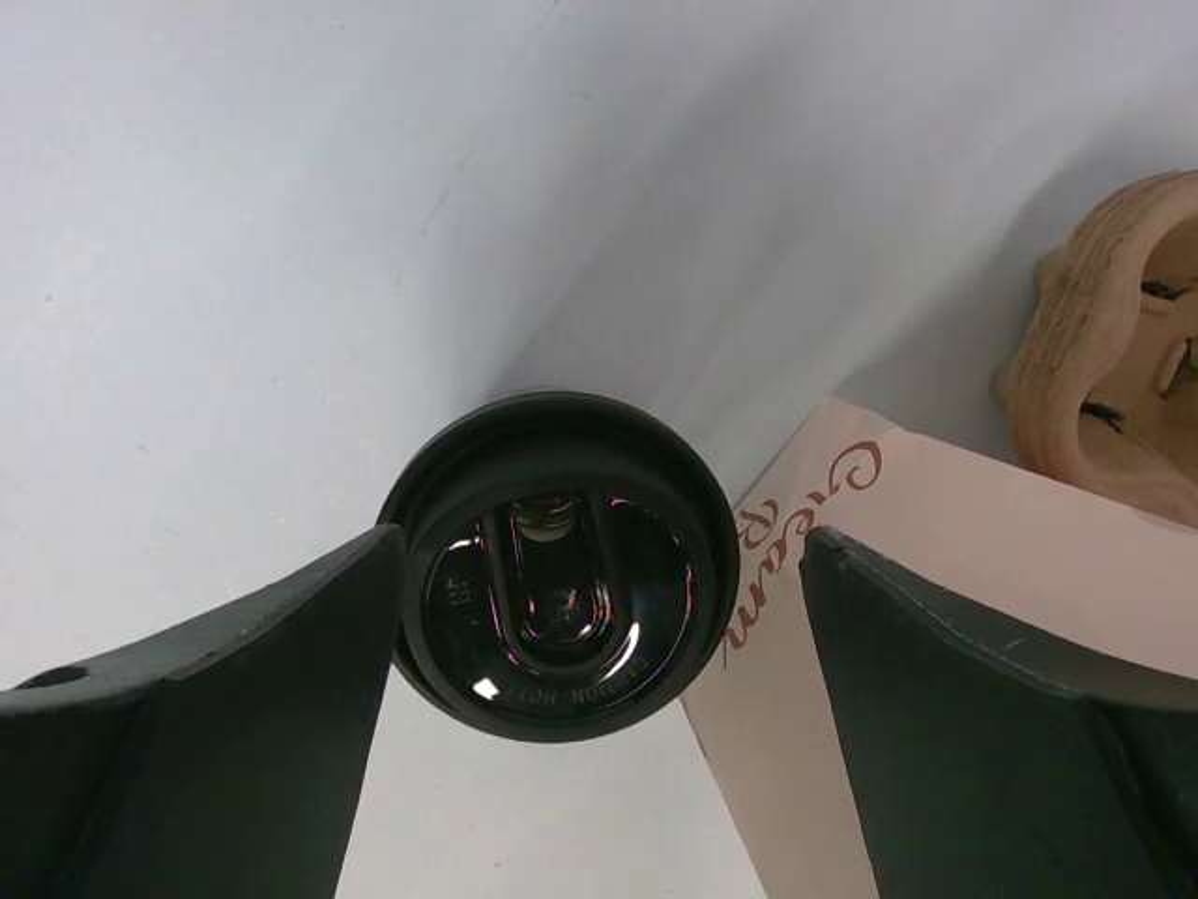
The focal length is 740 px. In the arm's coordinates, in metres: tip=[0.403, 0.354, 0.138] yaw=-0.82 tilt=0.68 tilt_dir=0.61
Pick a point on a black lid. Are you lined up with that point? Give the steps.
Black lid: at (558, 618)
Where the gripper would land if lowered vertically: (597, 524)
Error right in the picture ~ -0.009 m
Error up in the picture ~ -0.023 m
Picture right, in the arm's axes = (cos(yaw), sin(yaw)) = (cos(-0.82), sin(-0.82)) = (0.682, -0.731)
Picture up, in the arm's axes = (-sin(yaw), cos(yaw)) = (0.731, 0.682)
Move = error right * picture right + error up * picture up = -0.009 * (0.682, -0.731) + (-0.023) * (0.731, 0.682) = (-0.023, -0.009) m
New position = tip + move = (0.403, 0.354) + (-0.023, -0.009) = (0.380, 0.345) m
Distance to move = sqrt((-0.023)**2 + (-0.009)**2) = 0.025 m
Lined up (within 0.02 m)? 0.025 >= 0.02, so no
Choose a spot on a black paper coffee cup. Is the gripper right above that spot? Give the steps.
Black paper coffee cup: at (558, 572)
Where the gripper would land if lowered vertically: (597, 524)
Error right in the picture ~ -0.009 m
Error up in the picture ~ -0.011 m
Picture right, in the arm's axes = (cos(yaw), sin(yaw)) = (cos(-0.82), sin(-0.82)) = (0.682, -0.731)
Picture up, in the arm's axes = (-sin(yaw), cos(yaw)) = (0.731, 0.682)
Move = error right * picture right + error up * picture up = -0.009 * (0.682, -0.731) + (-0.011) * (0.731, 0.682) = (-0.014, -0.001) m
New position = tip + move = (0.403, 0.354) + (-0.014, -0.001) = (0.389, 0.353) m
Distance to move = sqrt((-0.014)**2 + (-0.001)**2) = 0.014 m
Lined up (within 0.02 m)? 0.014 < 0.02, so yes
